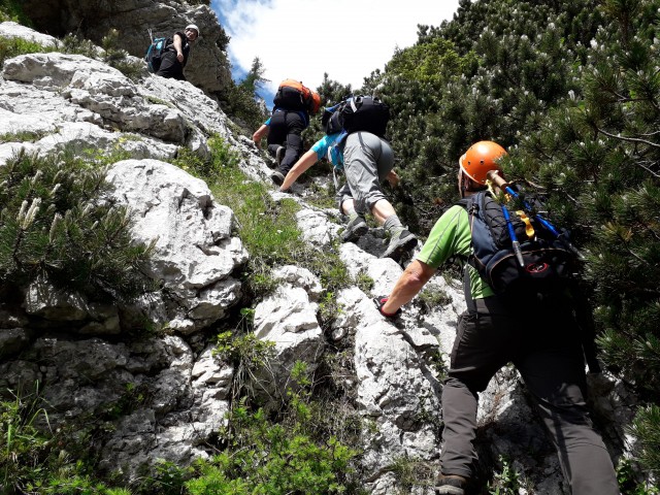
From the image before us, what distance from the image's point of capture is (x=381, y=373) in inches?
155

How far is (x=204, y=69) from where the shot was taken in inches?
555

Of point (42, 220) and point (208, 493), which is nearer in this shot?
point (208, 493)

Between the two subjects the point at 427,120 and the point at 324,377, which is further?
the point at 427,120

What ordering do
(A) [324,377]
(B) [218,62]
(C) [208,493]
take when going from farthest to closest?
(B) [218,62] → (A) [324,377] → (C) [208,493]

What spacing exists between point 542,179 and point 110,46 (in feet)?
30.9

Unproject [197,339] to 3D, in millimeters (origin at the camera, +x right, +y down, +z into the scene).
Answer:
(-1232, 858, 3969)

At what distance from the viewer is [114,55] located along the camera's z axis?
344 inches

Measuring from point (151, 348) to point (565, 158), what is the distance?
3.71m

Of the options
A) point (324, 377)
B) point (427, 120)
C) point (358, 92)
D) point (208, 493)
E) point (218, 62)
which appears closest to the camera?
point (208, 493)

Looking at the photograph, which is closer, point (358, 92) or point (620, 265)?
point (620, 265)

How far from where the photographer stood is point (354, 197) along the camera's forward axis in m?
5.79

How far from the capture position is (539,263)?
120 inches

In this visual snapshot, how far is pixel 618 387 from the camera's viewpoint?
3.46 m

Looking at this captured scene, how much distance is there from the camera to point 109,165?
13.6 feet

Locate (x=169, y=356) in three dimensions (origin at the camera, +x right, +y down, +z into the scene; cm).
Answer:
(-140, 95, 372)

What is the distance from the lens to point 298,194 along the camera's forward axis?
8.50 metres

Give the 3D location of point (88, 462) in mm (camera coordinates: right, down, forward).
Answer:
(-1629, 1449, 2875)

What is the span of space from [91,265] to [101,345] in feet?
2.34

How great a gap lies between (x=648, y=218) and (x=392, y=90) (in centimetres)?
809

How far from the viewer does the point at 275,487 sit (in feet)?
9.16

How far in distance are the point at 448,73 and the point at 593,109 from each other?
7.34m

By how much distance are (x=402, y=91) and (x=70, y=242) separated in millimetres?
8471
